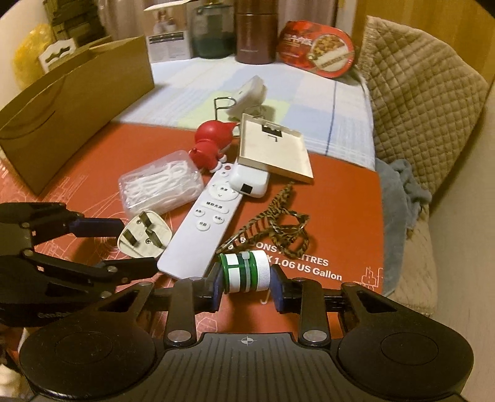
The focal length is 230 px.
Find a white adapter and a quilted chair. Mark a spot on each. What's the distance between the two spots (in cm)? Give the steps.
White adapter: pixel (249, 182), depth ~ 22.6 cm
Quilted chair: pixel (418, 93), depth ~ 43.3 cm
Difference across the image ~ 54.7 cm
Depth difference = 43.3 - 22.6 = 20.7 cm
Total distance = sqrt(difference across the image**2 + depth difference**2) = sqrt(54.7**2 + 20.7**2) = 58.5 cm
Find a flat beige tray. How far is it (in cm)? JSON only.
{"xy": [274, 148], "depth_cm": 26.6}
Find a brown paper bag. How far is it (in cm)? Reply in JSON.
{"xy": [74, 99], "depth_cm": 25.7}
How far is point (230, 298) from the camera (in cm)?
18.0
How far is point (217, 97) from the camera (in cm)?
37.4
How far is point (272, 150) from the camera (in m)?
0.262
